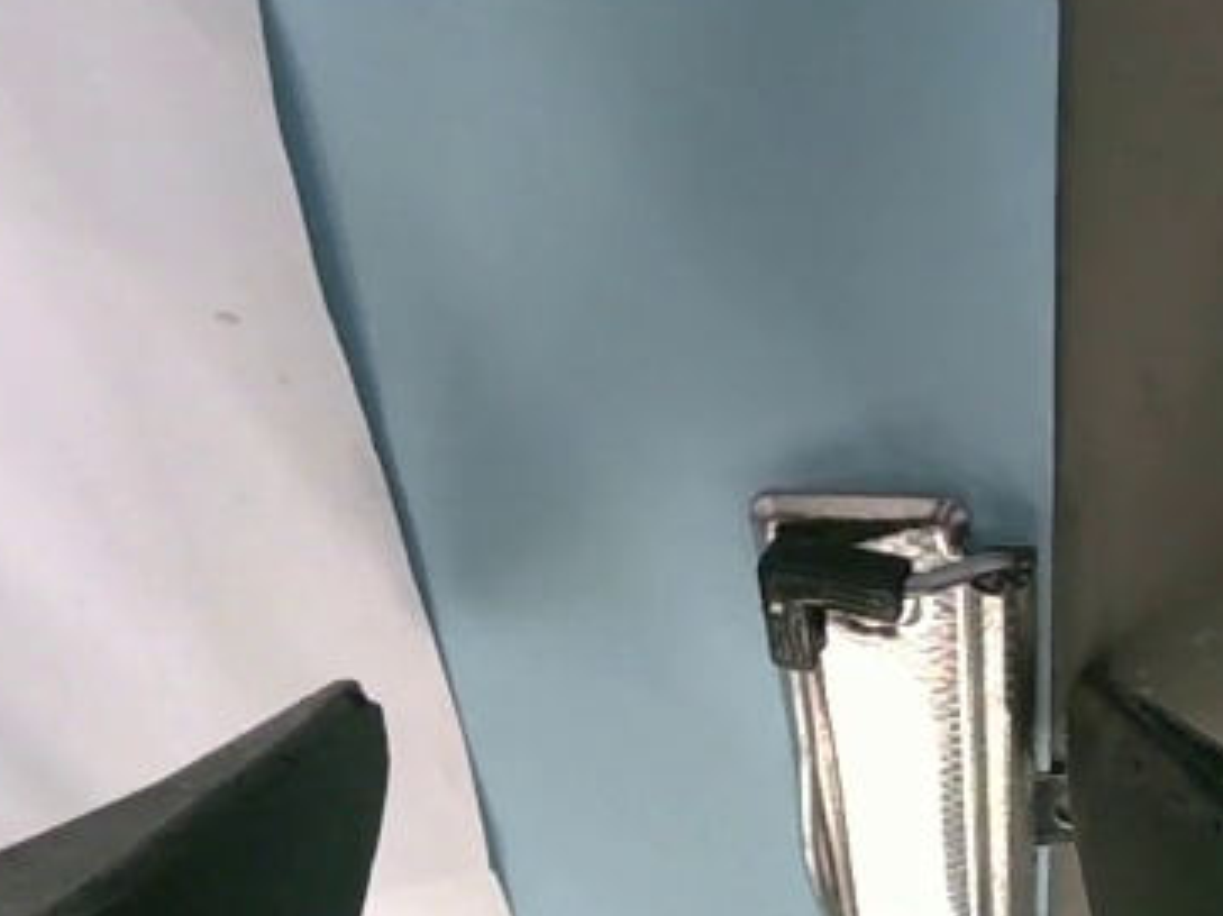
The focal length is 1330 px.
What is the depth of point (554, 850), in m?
0.192
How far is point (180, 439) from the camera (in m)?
0.153
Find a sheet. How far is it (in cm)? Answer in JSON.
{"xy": [35, 503], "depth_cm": 16.6}
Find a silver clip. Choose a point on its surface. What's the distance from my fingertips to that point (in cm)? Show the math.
Where the fingertips would meet: at (724, 709), depth ≈ 14.9 cm
Silver clip: at (897, 621), depth ≈ 13.7 cm
Ahead = object depth - fingertip depth = 13.7 - 14.9 = -1.2 cm
Right of the fingertips ≈ 1.8 cm
Down from the fingertips ≈ -1.1 cm
Distance = √(ahead² + right² + down²) = √((-1.2)² + 1.8² + (-1.1)²) = 2.4 cm
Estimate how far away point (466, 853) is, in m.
0.197
